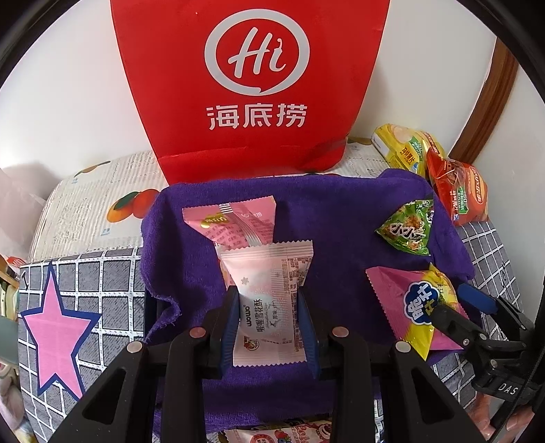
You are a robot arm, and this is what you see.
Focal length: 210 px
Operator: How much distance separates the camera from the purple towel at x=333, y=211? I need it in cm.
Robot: 22.8 centimeters
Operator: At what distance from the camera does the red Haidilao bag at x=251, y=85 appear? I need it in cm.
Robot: 15.8 centimeters
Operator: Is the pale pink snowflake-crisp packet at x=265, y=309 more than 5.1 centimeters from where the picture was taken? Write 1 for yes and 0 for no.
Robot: 1
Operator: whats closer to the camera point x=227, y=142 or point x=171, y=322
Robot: point x=171, y=322
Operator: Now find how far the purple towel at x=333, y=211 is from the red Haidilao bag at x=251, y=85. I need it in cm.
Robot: 15.5 centimeters
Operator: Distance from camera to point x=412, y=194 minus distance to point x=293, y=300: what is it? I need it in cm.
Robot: 11.9 centimeters
